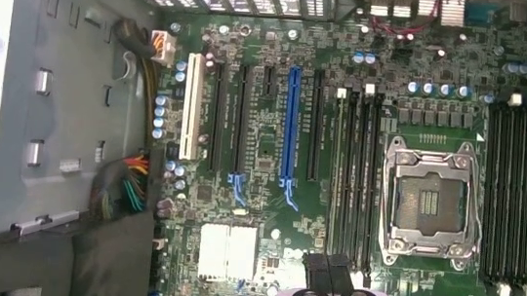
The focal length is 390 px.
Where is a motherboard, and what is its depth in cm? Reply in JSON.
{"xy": [377, 146], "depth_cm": 31.2}
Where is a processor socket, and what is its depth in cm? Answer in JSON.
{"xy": [428, 206], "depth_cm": 30.8}
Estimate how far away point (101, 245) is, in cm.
22.5
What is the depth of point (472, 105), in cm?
31.4
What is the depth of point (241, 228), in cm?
30.9
